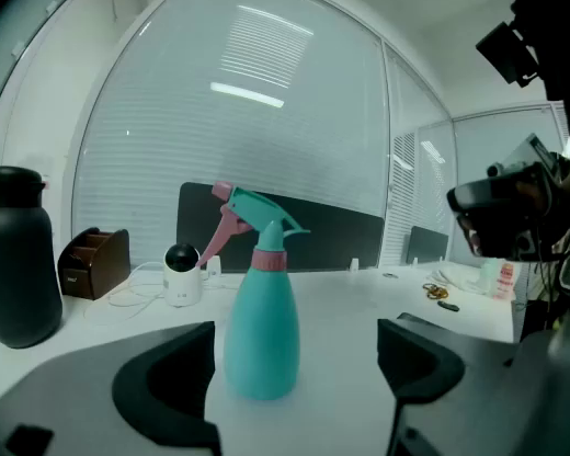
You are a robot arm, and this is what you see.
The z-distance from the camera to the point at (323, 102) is 58cm.
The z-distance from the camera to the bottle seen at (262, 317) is 11cm.
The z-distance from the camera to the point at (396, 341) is 7cm.
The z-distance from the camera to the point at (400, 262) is 80cm.
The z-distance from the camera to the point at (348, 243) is 63cm.
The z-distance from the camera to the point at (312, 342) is 21cm.
